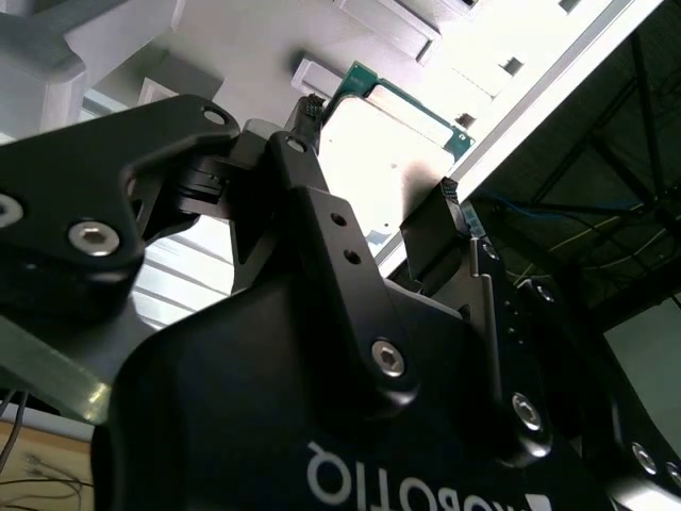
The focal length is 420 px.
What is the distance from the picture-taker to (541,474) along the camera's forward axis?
0.079 metres

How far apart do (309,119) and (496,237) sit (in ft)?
4.371

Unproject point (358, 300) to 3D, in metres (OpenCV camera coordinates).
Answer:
(0.004, 0.008, 0.076)

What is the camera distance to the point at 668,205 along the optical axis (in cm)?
87.3

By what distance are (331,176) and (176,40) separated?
14.7 centimetres

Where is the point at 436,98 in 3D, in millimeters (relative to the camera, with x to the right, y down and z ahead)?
(61, -96, 261)

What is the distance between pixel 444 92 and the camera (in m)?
0.258

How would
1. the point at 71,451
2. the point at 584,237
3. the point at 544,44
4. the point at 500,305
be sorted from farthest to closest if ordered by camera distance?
the point at 584,237
the point at 71,451
the point at 544,44
the point at 500,305

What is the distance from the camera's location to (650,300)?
108.7 cm

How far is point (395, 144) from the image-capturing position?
0.147 meters

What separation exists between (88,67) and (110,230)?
10.3 centimetres

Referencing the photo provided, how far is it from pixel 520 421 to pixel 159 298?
0.369 metres

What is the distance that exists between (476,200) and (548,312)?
122.1 cm

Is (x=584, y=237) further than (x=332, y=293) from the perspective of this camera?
Yes

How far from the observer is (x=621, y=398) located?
0.334ft

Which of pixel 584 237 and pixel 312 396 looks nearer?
pixel 312 396

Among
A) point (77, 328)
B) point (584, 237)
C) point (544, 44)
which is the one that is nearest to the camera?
point (77, 328)

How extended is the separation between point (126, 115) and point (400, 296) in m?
0.071

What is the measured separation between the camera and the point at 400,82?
0.813 ft

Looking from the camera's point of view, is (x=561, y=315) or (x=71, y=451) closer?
(x=561, y=315)

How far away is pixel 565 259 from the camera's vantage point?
144.0cm

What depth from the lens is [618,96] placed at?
1.047 meters

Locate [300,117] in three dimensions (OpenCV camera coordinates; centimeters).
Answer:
(-1.2, -4.4, 13.7)
